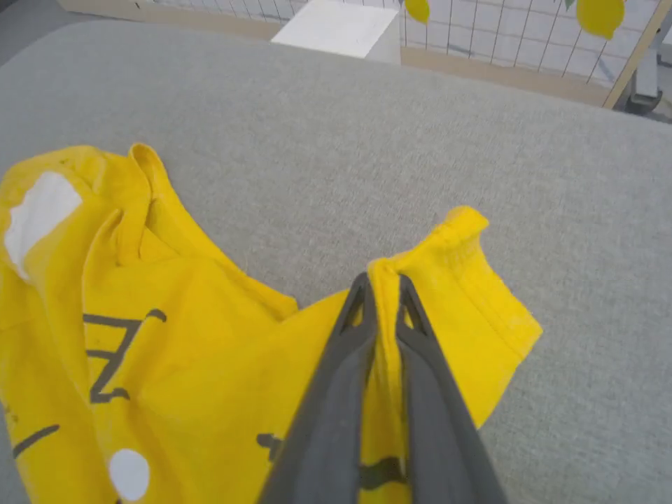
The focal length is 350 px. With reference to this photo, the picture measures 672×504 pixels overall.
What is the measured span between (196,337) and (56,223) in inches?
4.63

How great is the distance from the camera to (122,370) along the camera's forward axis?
0.164 m

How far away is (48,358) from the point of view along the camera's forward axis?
0.193 meters

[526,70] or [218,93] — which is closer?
[218,93]

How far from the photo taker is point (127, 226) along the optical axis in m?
0.223

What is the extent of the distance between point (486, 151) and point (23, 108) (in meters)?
0.431

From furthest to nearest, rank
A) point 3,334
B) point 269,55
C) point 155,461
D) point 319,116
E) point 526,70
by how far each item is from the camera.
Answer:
1. point 526,70
2. point 269,55
3. point 319,116
4. point 3,334
5. point 155,461

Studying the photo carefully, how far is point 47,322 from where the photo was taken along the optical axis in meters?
0.203

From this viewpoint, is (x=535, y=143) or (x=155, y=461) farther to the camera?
(x=535, y=143)

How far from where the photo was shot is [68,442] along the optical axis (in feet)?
0.550

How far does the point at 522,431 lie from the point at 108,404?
18.2 cm

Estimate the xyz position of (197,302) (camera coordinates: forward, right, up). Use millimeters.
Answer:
(186, -71, -26)

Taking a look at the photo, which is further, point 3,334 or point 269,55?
point 269,55

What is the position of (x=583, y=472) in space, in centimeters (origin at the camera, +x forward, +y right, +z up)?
(13.2, 10.3, -9.3)

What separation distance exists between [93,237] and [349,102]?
0.644 ft

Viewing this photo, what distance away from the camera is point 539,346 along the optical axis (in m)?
0.159

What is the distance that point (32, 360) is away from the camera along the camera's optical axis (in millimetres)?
192

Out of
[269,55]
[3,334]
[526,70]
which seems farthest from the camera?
[526,70]

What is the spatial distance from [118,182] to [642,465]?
32.3 cm

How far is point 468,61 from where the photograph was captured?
2.428ft

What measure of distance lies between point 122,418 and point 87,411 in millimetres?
37

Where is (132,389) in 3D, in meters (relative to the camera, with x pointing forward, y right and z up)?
(0.163, -0.091, -0.062)

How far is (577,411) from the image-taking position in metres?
0.143
